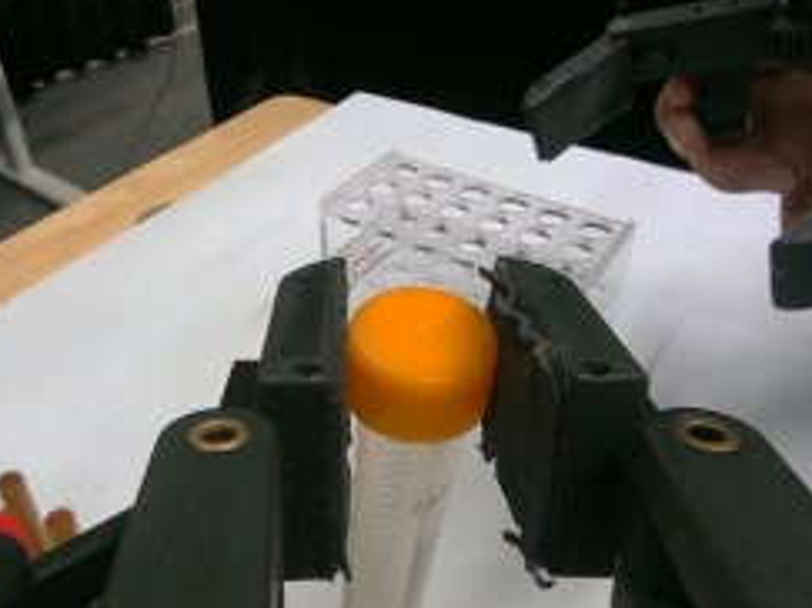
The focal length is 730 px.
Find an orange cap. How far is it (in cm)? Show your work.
Pixel: (419, 359)
Opposite edges: (422, 285), (422, 442)
Size in pixels = 442 - 285 = 157 px
Physical size: about 2.1 cm
Distance from the camera = focal length * physical size / size in pixels = 730 * 2.1 / 157 = 9.8 cm
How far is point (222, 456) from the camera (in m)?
0.07
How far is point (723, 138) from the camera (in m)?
0.26
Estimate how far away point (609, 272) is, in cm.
37.9
